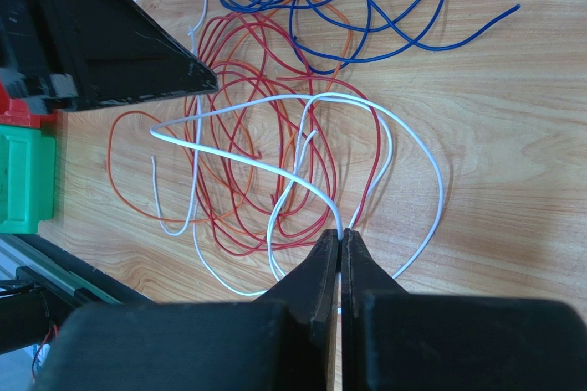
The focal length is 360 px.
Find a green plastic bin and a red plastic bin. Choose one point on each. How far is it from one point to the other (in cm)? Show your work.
Green plastic bin: at (22, 150), depth ≈ 39.3 cm
Red plastic bin: at (9, 112), depth ≈ 38.4 cm
Gap across the image ≈ 4.0 cm
Depth gap = 39.3 - 38.4 = 0.9 cm
Distance = √(gap across the image² + depth gap²) = √(4.0² + 0.9²) = 4.1 cm
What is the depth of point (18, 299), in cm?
41.1
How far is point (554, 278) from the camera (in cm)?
16.4
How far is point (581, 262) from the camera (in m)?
0.158
